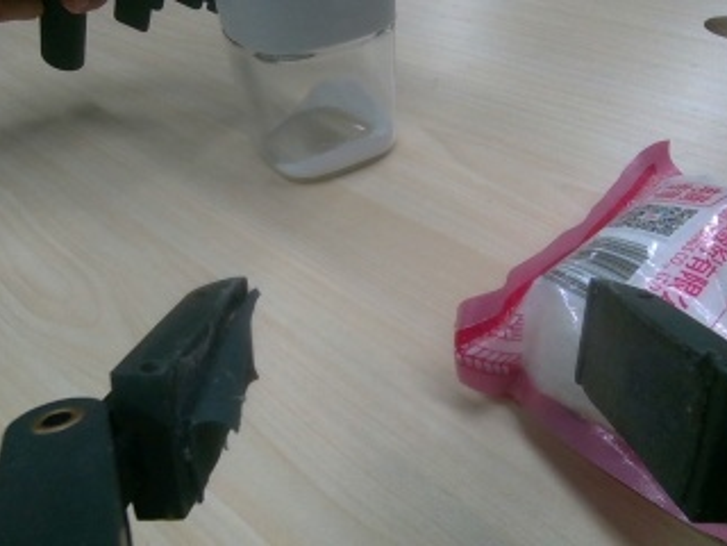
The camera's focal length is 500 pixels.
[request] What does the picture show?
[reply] Two dark gripper jaws are over a light wood-grain table, with a pink and white plastic packet on the right and a clear container with a whitish upper part at the back.
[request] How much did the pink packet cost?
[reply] I can't tell its price from the photo.
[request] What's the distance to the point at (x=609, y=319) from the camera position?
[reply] The point at (x=609, y=319) has a depth from the camera of 90 mm.
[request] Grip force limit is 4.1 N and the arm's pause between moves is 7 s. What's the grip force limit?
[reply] The grip force limit is 4.1 N.
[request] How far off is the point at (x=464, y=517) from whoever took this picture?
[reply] From where the picture was taken, the point at (x=464, y=517) is about 143 mm away.
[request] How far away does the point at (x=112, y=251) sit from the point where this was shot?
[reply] Looking through the camera, the point at (x=112, y=251) is about 233 mm away.
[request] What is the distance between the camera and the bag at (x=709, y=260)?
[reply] The range from the camera to the bag at (x=709, y=260) is 142 mm.
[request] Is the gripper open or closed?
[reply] It's open.
